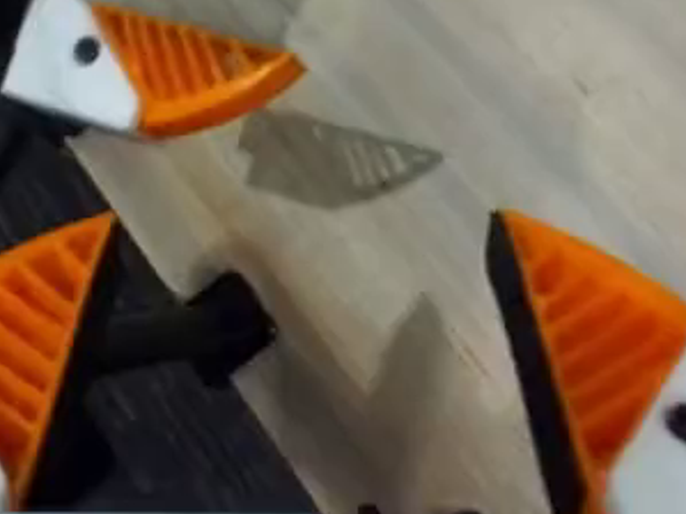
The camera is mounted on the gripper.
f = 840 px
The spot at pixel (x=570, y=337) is 29.2 cm above the table.
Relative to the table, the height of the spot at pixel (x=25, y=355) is 33.2 cm.
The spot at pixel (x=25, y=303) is 32.4 cm above the table.
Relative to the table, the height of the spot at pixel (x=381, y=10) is 0.0 cm.
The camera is 42.1 cm above the table.
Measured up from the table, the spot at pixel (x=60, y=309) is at 32.3 cm.
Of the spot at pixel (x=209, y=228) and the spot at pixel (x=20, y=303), the spot at pixel (x=20, y=303) is higher.
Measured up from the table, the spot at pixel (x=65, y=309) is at 32.2 cm.
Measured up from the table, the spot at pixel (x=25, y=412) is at 33.9 cm.
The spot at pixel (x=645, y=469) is 31.7 cm above the table.
